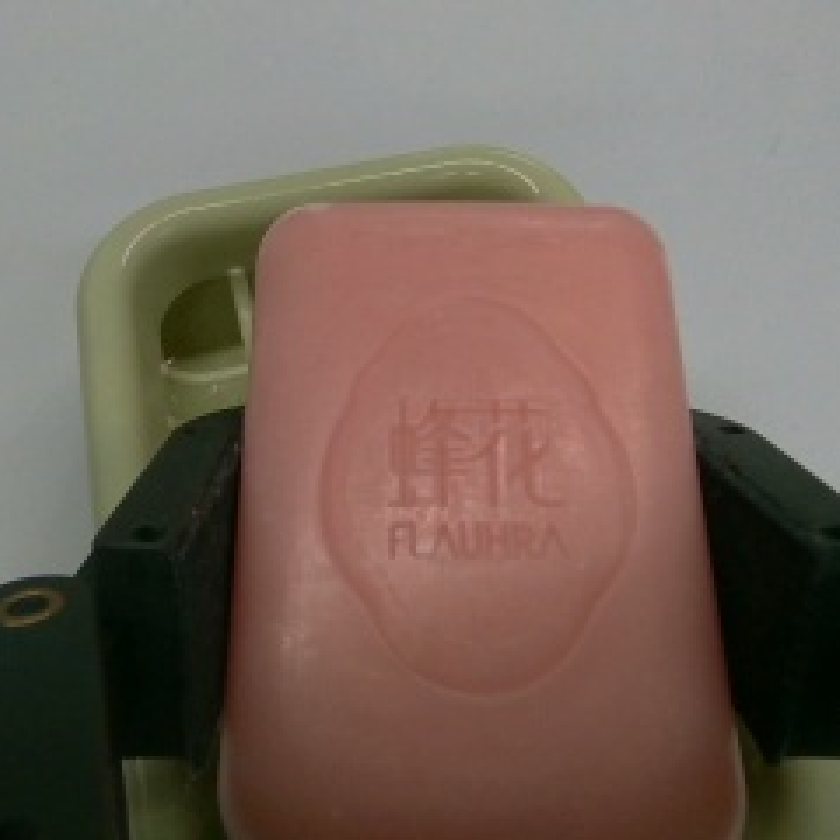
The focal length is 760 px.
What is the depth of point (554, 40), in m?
0.188
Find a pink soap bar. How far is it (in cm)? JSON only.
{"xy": [481, 694], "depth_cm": 6.4}
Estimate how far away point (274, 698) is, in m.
0.066
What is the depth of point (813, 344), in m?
0.151
